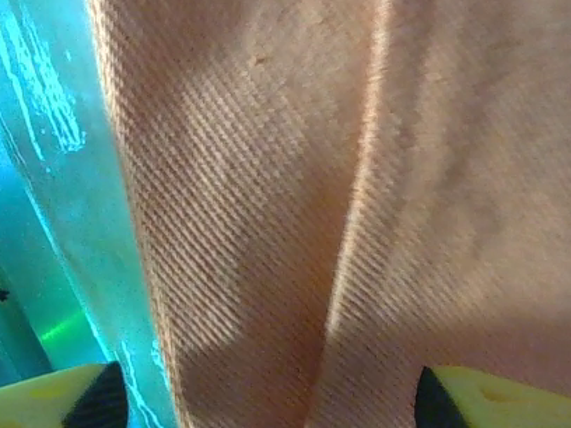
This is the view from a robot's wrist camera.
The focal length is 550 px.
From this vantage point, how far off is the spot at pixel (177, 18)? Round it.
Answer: As far as I can tell, the spot at pixel (177, 18) is 8 cm from the camera.
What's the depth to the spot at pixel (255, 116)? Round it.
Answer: In camera coordinates, the spot at pixel (255, 116) has a depth of 9 cm.
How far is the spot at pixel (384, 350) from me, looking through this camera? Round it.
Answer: From the viewpoint of this photo, the spot at pixel (384, 350) is 10 cm away.
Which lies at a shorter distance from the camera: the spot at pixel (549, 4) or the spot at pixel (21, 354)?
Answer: Between the spot at pixel (549, 4) and the spot at pixel (21, 354), the one that comes first in depth is the spot at pixel (549, 4).
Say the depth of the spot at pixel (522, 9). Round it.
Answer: In camera coordinates, the spot at pixel (522, 9) has a depth of 9 cm.
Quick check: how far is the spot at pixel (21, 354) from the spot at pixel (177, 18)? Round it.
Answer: The Euclidean distance from the spot at pixel (21, 354) to the spot at pixel (177, 18) measures 8 cm.
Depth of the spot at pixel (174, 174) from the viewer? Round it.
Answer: Along the camera's viewing axis, the spot at pixel (174, 174) is 8 cm out.
